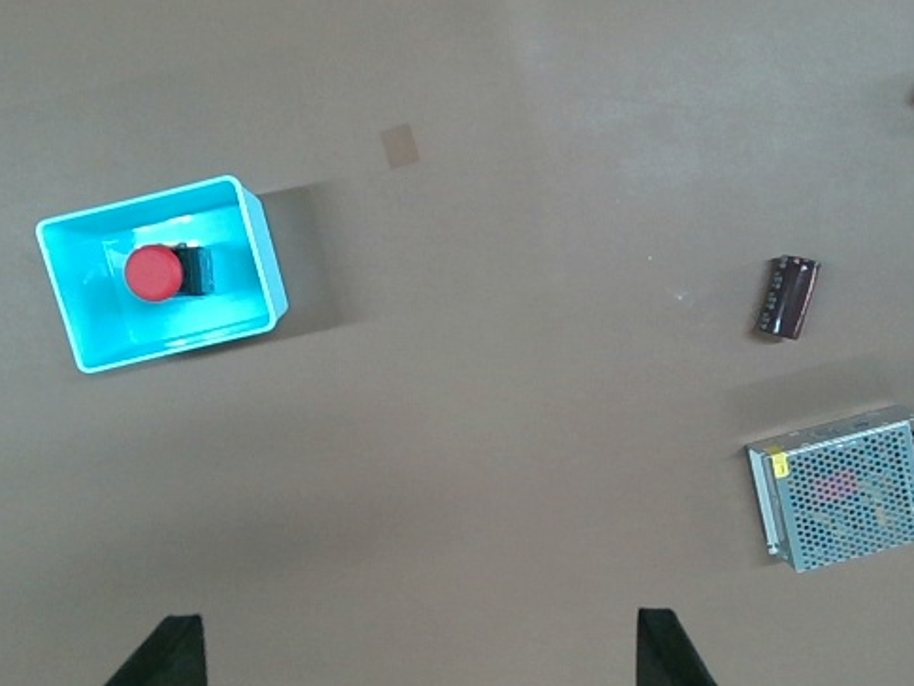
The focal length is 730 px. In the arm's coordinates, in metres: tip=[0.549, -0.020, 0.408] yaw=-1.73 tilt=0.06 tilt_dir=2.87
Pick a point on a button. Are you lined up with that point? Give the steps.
Button: at (149, 272)
Spot straight below the gripper: (462, 356)
Error right in the image ≈ -0.207 m
Error up in the image ≈ 0.072 m
Image right, in the arm's axes = (cos(yaw), sin(yaw)) = (cos(-1.73), sin(-1.73)) = (-0.159, -0.987)
Image up, in the arm's axes = (-sin(yaw), cos(yaw)) = (0.987, -0.159)
Move = error right · image right + error up · image up = -0.207 · (-0.159, -0.987) + 0.072 · (0.987, -0.159) = (0.104, 0.193) m
Target = tip + move = (0.549, -0.020) + (0.104, 0.193) = (0.653, 0.173) m
Distance to move = √(0.104² + 0.193²) = 0.219 m
Lined up (within 0.02 m)? 0.219 ≥ 0.02, so no
